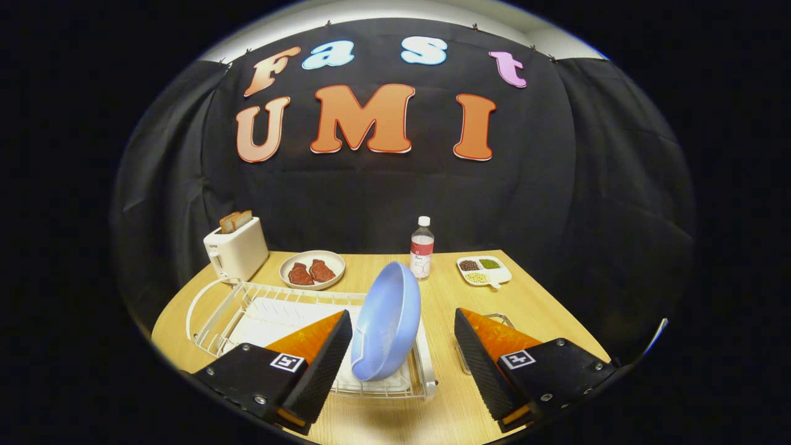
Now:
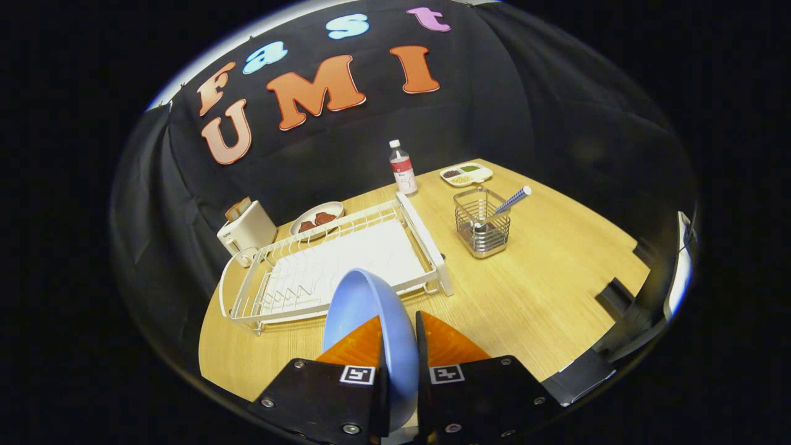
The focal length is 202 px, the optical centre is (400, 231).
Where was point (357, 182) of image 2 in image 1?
[367, 236]
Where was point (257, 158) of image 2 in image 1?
[277, 169]
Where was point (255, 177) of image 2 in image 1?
[268, 188]
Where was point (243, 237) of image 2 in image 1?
[228, 257]
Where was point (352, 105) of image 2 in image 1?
[393, 152]
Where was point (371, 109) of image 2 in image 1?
[411, 162]
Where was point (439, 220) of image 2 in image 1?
[440, 321]
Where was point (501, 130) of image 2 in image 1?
[533, 220]
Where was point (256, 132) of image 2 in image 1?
[286, 141]
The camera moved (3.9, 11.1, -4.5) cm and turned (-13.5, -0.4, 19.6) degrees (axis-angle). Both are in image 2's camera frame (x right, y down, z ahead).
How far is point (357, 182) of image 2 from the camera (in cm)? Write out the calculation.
Same point in image 1: (367, 236)
Lens distortion: too large to triangulate
Depth ≈ 75.7 cm
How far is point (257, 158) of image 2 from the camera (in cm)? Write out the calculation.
Same point in image 1: (277, 169)
Lens distortion: too large to triangulate
Depth ≈ 60.6 cm
